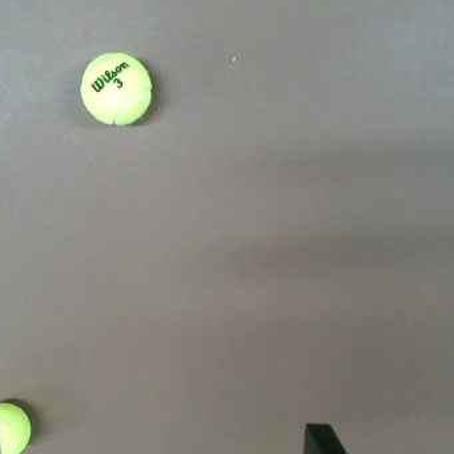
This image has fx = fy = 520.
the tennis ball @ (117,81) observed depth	0.480 metres
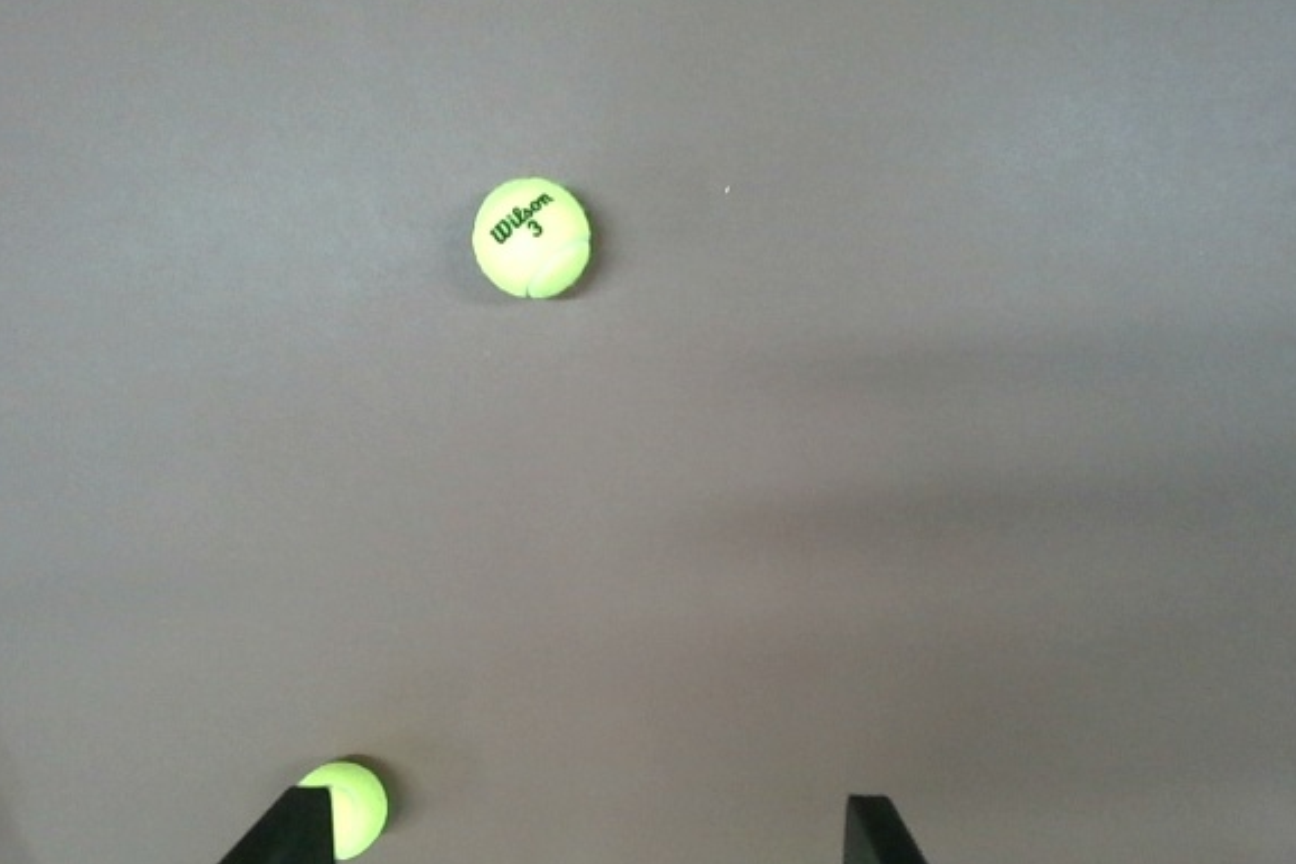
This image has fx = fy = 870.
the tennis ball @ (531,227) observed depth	0.487 metres
